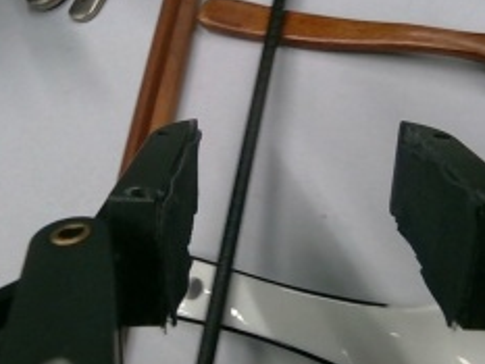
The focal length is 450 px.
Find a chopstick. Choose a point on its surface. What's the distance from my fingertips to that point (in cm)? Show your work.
Where the fingertips would meet: pixel (287, 147), depth ≈ 11.2 cm
Chopstick: pixel (173, 32), depth ≈ 17.8 cm
Ahead = object depth - fingertip depth = 17.8 - 11.2 = 6.6 cm
Right of the fingertips ≈ -3.9 cm
Down from the fingertips ≈ -4.1 cm
Distance = sqrt(ahead^2 + right^2 + down^2) = sqrt(6.6^2 + (-3.9)^2 + (-4.1)^2) = 8.7 cm
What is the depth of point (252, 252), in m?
0.134
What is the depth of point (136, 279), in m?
0.070
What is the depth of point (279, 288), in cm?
11.4
